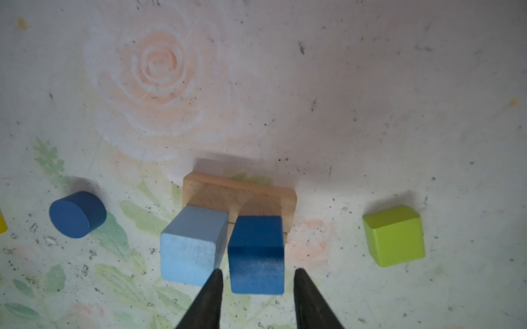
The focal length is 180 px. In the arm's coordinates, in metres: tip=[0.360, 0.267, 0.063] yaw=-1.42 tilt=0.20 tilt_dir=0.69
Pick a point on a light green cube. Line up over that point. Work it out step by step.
Light green cube: pixel (392, 227)
Going straight down, the gripper lands at: (257, 273)
Error right in the picture ≈ 0.085 m
Error up in the picture ≈ 0.010 m
Picture right, in the arm's axes = (cos(yaw), sin(yaw)) = (cos(-1.42), sin(-1.42)) = (0.150, -0.989)
Picture up, in the arm's axes = (-sin(yaw), cos(yaw)) = (0.989, 0.150)
Move = error right · picture right + error up · picture up = 0.085 · (0.150, -0.989) + 0.010 · (0.989, 0.150) = (0.023, -0.083) m
Target = tip + move = (0.360, 0.267) + (0.023, -0.083) = (0.383, 0.184) m
Distance to move = √(0.023² + (-0.083)²) = 0.086 m
Lined up to begin with (within 0.02 m)? 0.086 ≥ 0.02, so no
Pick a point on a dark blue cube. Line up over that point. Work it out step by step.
Dark blue cube: pixel (255, 249)
Going straight down, the gripper lands at: (257, 273)
Error right in the picture ≈ -0.001 m
Error up in the picture ≈ 0.013 m
Picture right, in the arm's axes = (cos(yaw), sin(yaw)) = (cos(-1.42), sin(-1.42)) = (0.150, -0.989)
Picture up, in the arm's axes = (-sin(yaw), cos(yaw)) = (0.989, 0.150)
Move = error right · picture right + error up · picture up = -0.001 · (0.150, -0.989) + 0.013 · (0.989, 0.150) = (0.013, 0.003) m
Target = tip + move = (0.360, 0.267) + (0.013, 0.003) = (0.373, 0.270) m
Distance to move = √(0.013² + 0.003²) = 0.013 m
Lined up to begin with (within 0.02 m)? 0.013 < 0.02, so yes
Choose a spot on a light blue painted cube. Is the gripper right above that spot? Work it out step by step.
Light blue painted cube: pixel (195, 235)
Going straight down, the gripper lands at: (257, 273)
Error right in the picture ≈ -0.032 m
Error up in the picture ≈ 0.019 m
Picture right, in the arm's axes = (cos(yaw), sin(yaw)) = (cos(-1.42), sin(-1.42)) = (0.150, -0.989)
Picture up, in the arm's axes = (-sin(yaw), cos(yaw)) = (0.989, 0.150)
Move = error right · picture right + error up · picture up = -0.032 · (0.150, -0.989) + 0.019 · (0.989, 0.150) = (0.014, 0.034) m
Target = tip + move = (0.360, 0.267) + (0.014, 0.034) = (0.374, 0.301) m
Distance to move = √(0.014² + 0.034²) = 0.037 m
Lined up (within 0.02 m)? 0.037 ≥ 0.02, so no
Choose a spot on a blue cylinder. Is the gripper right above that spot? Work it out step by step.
Blue cylinder: pixel (77, 213)
Going straight down, the gripper lands at: (257, 273)
Error right in the picture ≈ -0.130 m
Error up in the picture ≈ 0.014 m
Picture right, in the arm's axes = (cos(yaw), sin(yaw)) = (cos(-1.42), sin(-1.42)) = (0.150, -0.989)
Picture up, in the arm's axes = (-sin(yaw), cos(yaw)) = (0.989, 0.150)
Move = error right · picture right + error up · picture up = -0.130 · (0.150, -0.989) + 0.014 · (0.989, 0.150) = (-0.006, 0.131) m
Target = tip + move = (0.360, 0.267) + (-0.006, 0.131) = (0.354, 0.398) m
Distance to move = √((-0.006)² + 0.131²) = 0.131 m
Lined up (within 0.02 m)? 0.131 ≥ 0.02, so no
